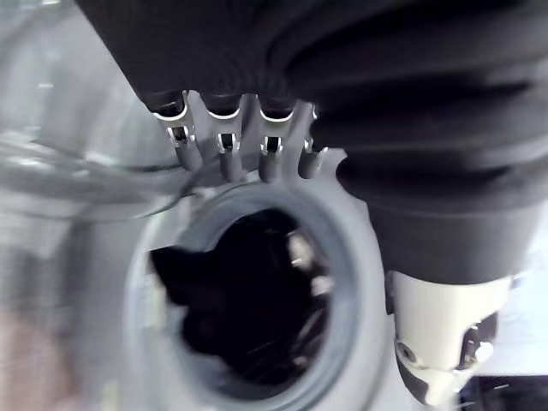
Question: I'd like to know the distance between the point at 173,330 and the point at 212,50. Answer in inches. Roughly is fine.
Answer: 18

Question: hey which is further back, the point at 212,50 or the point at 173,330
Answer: point at 173,330

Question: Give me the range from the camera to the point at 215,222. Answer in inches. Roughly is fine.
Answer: 18

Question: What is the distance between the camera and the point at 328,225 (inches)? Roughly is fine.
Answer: 13

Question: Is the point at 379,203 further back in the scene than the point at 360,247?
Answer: no

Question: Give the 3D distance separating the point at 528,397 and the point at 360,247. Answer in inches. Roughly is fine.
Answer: 7

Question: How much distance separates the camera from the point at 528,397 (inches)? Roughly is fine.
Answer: 8

